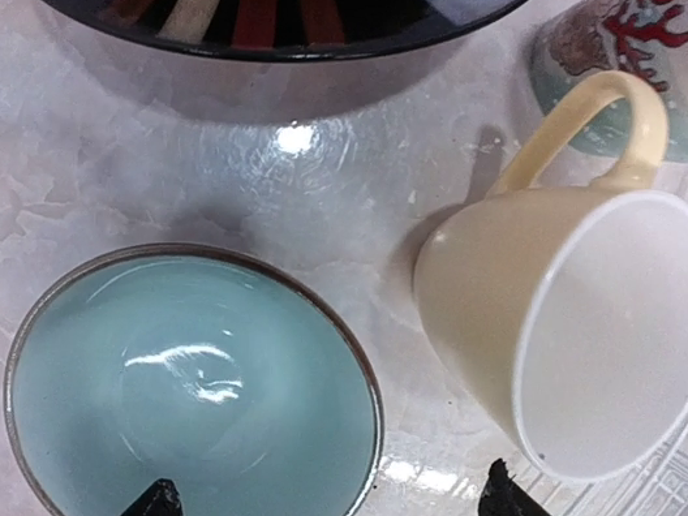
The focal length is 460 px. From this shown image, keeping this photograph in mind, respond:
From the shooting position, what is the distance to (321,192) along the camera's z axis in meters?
0.182

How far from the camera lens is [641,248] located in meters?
0.121

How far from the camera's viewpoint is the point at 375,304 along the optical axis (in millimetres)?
193

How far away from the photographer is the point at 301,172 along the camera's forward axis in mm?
180

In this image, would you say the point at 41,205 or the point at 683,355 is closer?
the point at 683,355

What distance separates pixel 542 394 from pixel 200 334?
123 millimetres

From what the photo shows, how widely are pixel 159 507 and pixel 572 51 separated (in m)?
0.202

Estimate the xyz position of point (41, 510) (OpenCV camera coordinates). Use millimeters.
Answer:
(-155, 129, 176)

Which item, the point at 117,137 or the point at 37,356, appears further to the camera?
the point at 117,137

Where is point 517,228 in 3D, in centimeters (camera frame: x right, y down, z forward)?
(4.5, -0.8, 11.3)

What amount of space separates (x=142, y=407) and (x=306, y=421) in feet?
0.202

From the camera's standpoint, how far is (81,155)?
162 mm

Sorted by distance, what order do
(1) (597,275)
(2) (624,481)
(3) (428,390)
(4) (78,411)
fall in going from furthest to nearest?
(2) (624,481) → (3) (428,390) → (1) (597,275) → (4) (78,411)

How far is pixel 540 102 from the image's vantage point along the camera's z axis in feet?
0.632

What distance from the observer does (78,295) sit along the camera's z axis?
11.6cm

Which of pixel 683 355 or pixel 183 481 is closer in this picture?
pixel 683 355

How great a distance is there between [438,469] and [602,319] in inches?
4.44

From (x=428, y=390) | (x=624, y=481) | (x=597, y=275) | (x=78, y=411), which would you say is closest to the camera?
(x=78, y=411)

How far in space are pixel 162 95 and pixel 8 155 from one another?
0.073m

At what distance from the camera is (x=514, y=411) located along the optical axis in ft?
0.312

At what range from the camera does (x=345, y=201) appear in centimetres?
18.5

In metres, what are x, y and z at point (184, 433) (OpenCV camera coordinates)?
(-0.059, 0.065, 0.157)

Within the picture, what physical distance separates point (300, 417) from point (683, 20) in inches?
7.04
